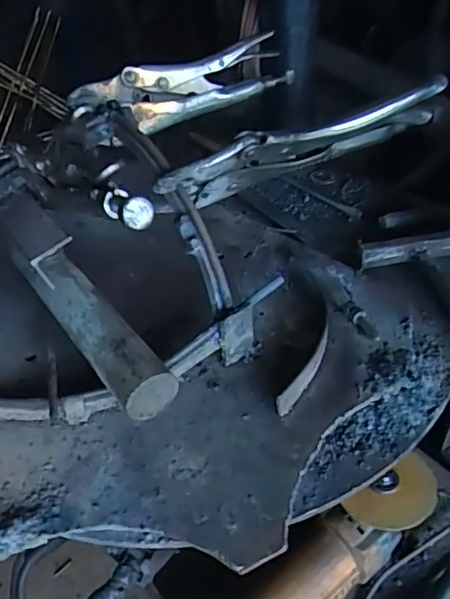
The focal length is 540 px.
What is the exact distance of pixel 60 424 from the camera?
12.66 inches

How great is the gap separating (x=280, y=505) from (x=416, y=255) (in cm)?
24.8

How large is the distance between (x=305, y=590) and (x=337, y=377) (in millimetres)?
253

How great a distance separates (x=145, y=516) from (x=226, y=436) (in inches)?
2.47

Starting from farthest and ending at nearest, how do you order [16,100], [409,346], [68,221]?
[16,100]
[68,221]
[409,346]

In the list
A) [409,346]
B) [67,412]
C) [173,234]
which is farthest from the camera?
[173,234]

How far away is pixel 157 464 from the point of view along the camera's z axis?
0.976ft

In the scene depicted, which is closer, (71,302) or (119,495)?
(119,495)

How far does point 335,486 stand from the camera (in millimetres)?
306

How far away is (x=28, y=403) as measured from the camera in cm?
31.8

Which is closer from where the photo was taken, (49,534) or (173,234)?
(49,534)

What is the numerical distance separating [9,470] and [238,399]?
0.135m

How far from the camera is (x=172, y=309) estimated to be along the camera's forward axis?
15.38 inches

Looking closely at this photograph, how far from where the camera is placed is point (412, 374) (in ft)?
1.134

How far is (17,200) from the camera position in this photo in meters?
0.336

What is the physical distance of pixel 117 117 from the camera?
35.4cm

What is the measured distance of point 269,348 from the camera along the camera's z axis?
0.360 meters

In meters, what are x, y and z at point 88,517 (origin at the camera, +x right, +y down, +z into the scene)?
(-0.070, 0.112, 0.277)

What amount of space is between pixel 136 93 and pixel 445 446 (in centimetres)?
75.9

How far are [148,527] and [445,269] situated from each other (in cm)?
30.9

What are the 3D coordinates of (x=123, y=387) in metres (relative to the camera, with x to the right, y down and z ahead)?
(-0.054, 0.047, 0.288)

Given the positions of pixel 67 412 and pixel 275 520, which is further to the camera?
pixel 67 412

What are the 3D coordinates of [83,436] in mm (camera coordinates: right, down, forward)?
(-83, 80, 316)
